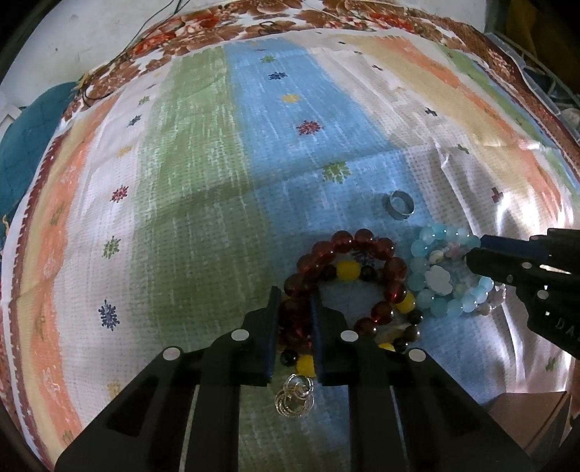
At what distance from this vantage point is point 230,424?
40mm

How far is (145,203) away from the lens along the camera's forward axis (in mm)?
153

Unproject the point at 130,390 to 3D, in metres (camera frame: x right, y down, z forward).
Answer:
(-0.051, 0.047, 0.043)

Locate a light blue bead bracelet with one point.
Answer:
[438, 283]

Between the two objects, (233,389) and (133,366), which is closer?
(233,389)

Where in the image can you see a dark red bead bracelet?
[362, 247]

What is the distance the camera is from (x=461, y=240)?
12.4cm

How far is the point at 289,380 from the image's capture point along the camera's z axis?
101 mm

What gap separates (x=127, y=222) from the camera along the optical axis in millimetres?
146

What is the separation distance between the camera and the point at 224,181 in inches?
6.15

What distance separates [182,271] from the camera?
0.427 ft

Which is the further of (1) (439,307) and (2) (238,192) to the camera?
(2) (238,192)

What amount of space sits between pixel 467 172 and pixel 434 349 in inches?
5.82

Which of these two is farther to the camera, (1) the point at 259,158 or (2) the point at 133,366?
(1) the point at 259,158

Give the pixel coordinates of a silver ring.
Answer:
[398, 205]

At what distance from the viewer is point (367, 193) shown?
143 mm

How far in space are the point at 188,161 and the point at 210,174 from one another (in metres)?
0.031

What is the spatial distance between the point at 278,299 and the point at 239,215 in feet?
0.213

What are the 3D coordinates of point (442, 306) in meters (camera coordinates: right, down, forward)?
(0.092, 0.041, 0.111)

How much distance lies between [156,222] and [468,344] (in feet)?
0.771
